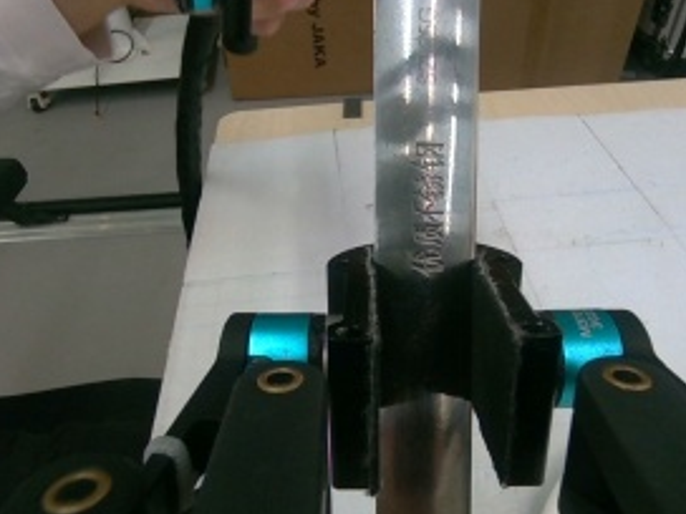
Of the surface at [649, 255] and the spatula at [430, 122], the one sitting further away is the surface at [649, 255].
When the surface at [122, 39] and the surface at [276, 190] are compared by distance to the camera, the closer is the surface at [276, 190].
The distance from the surface at [276, 190] to the spatula at [430, 122] is 1.3 ft.
In the real scene, the surface at [583, 61] and the surface at [261, 91] are separated by 4.1 ft, point to point.
The surface at [261, 91] is at a depth of 7.3 ft.
From where the picture was taken, the surface at [11, 139] is about 6.7 ft away.
